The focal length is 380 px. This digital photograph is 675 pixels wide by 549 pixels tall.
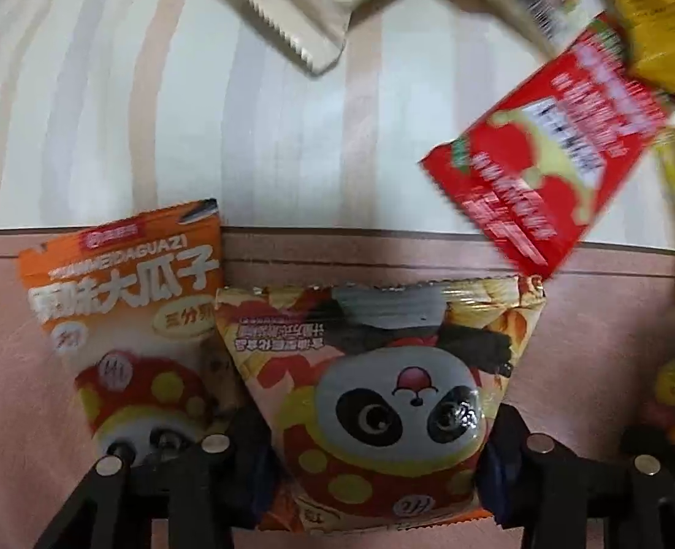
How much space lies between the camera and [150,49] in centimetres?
12.6

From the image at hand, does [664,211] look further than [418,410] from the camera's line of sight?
Yes

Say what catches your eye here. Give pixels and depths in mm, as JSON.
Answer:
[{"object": "panda snack bag", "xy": [384, 396], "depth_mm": 80}, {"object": "striped cloth", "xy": [139, 89], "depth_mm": 127}]

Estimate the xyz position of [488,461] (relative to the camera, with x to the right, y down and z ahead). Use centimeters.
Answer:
(3.4, 4.4, 7.5)

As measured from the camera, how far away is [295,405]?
82 mm

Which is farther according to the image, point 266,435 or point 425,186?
point 425,186

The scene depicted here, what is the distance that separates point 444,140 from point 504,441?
0.317ft

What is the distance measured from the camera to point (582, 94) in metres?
0.113

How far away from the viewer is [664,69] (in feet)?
0.309

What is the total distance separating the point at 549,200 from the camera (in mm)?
114

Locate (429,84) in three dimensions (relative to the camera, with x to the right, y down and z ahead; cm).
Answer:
(3.2, -6.8, 11.9)

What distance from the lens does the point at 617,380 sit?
0.116m

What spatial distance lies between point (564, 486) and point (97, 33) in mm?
241

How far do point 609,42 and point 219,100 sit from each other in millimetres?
168

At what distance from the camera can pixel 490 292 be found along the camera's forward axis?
0.086 m

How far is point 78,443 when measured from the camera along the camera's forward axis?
13.8 cm

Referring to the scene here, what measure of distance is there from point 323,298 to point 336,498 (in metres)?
0.051
